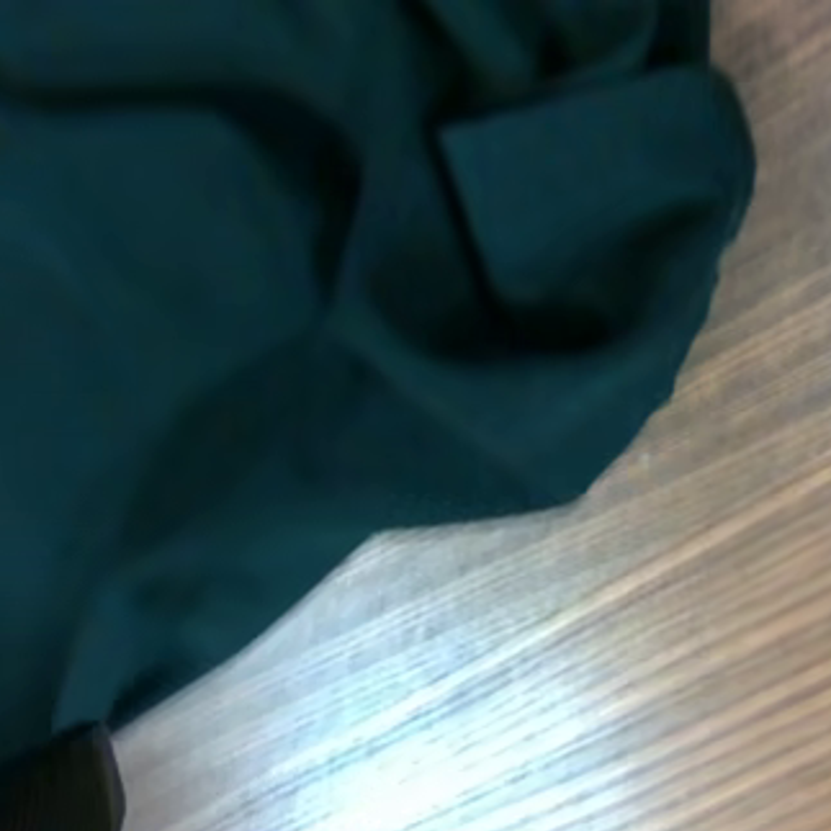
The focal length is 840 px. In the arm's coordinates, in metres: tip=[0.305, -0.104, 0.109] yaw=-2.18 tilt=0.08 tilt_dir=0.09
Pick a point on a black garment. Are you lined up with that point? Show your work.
Black garment: pixel (217, 279)
Where the gripper would land: (562, 451)
Error right in the image ≈ -0.083 m
Error up in the image ≈ 0.035 m
Image right, in the arm's axes = (cos(yaw), sin(yaw)) = (cos(-2.18), sin(-2.18)) = (-0.572, -0.820)
Image up, in the arm's axes = (-sin(yaw), cos(yaw)) = (0.820, -0.572)
Move = error right · image right + error up · image up = -0.083 · (-0.572, -0.820) + 0.035 · (0.820, -0.572) = (0.076, 0.048) m
Target = tip + move = (0.305, -0.104) + (0.076, 0.048) = (0.381, -0.056) m
Distance to move = √(0.076² + 0.048²) = 0.090 m
Lined up (within 0.02 m)? 0.090 ≥ 0.02, so no
